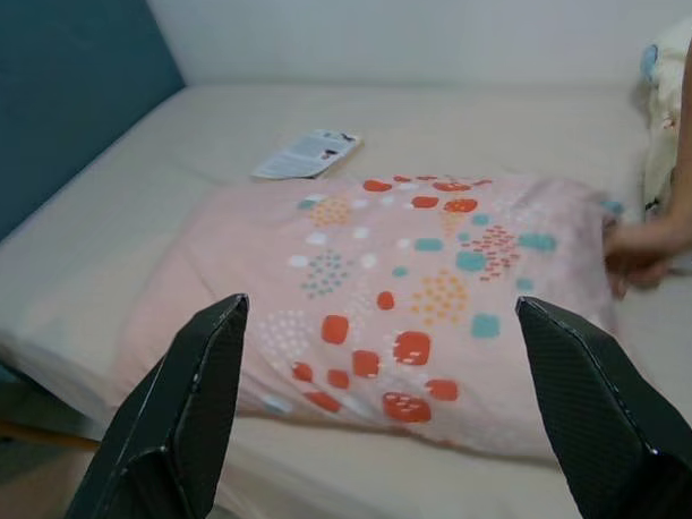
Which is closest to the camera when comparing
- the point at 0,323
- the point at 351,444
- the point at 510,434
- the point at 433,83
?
the point at 510,434

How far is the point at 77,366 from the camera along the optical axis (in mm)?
740

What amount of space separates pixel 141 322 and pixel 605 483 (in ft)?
1.90

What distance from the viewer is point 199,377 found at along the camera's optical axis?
0.260ft

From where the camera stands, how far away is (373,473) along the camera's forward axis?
0.50 m

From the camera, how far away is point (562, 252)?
47.9 cm

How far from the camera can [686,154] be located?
1.597ft

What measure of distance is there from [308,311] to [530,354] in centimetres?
39.4

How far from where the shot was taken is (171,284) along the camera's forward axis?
0.58m

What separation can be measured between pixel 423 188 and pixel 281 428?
340mm

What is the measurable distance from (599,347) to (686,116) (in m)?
0.53

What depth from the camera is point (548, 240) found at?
486mm

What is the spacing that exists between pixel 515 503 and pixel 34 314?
0.83 m

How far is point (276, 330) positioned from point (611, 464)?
439mm

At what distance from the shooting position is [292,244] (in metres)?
0.56

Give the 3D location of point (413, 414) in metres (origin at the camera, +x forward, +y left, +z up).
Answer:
(0.448, -0.066, -0.149)

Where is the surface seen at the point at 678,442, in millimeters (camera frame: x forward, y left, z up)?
(67, -48, -27)

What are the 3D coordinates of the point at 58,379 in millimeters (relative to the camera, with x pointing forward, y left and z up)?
(813, 503, -209)

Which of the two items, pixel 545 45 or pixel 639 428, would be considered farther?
pixel 545 45

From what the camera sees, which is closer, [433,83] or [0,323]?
[0,323]

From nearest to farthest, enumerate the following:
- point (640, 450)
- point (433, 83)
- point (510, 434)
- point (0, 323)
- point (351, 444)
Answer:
point (640, 450) → point (510, 434) → point (351, 444) → point (0, 323) → point (433, 83)

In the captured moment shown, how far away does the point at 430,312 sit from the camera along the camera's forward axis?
0.46 m

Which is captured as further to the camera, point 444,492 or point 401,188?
point 401,188
